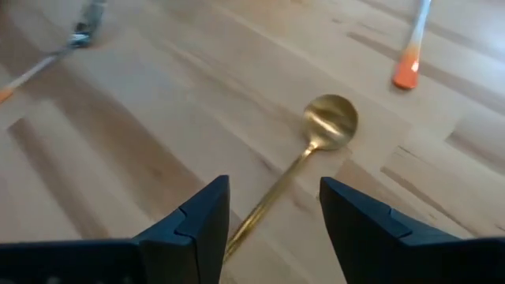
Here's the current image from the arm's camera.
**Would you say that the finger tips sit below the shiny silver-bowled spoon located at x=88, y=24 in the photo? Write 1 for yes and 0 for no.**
1

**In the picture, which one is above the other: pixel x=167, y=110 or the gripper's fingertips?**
Pixel x=167, y=110

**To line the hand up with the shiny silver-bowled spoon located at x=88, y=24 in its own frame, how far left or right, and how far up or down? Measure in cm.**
Left 18.8 centimetres, up 7.9 centimetres

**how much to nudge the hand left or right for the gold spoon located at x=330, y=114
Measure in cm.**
Right 4.3 centimetres

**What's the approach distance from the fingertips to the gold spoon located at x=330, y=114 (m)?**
0.088 metres

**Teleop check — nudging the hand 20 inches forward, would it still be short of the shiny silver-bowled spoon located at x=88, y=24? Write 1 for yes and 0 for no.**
0

